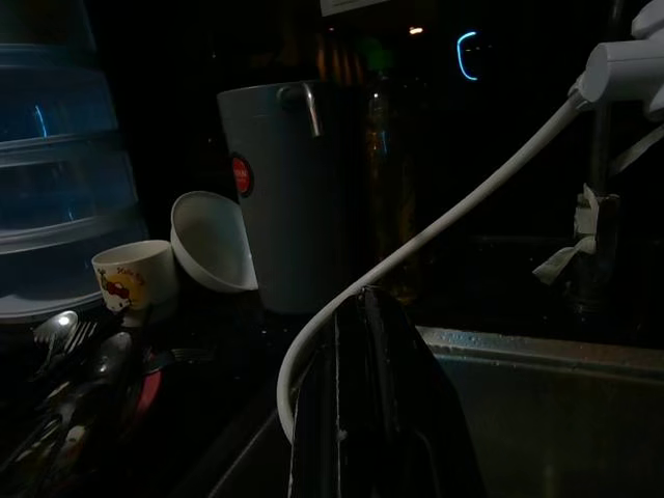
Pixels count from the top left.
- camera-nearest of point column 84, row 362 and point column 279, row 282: point column 84, row 362
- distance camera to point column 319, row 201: 0.413 m
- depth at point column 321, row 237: 0.425 m
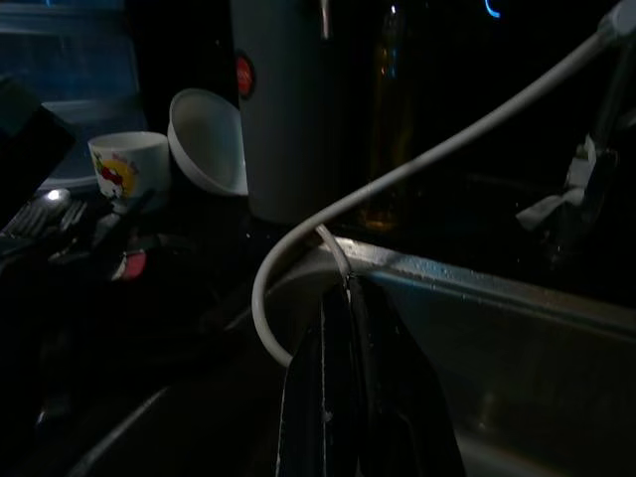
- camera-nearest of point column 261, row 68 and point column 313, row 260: point column 261, row 68
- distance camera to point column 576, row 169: 0.353 m
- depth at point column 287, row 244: 0.351 m
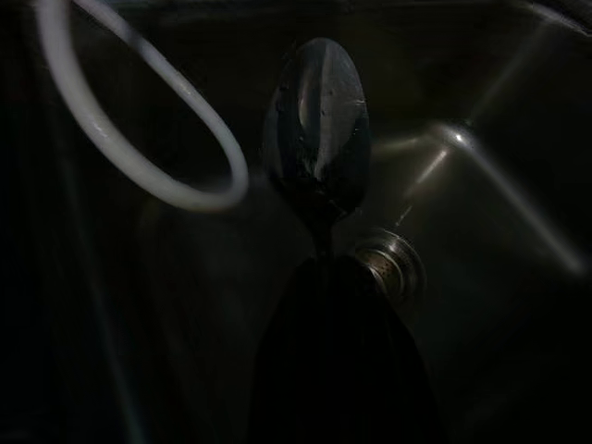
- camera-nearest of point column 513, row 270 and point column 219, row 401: point column 219, row 401
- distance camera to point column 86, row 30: 0.205 m
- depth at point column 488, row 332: 0.375 m
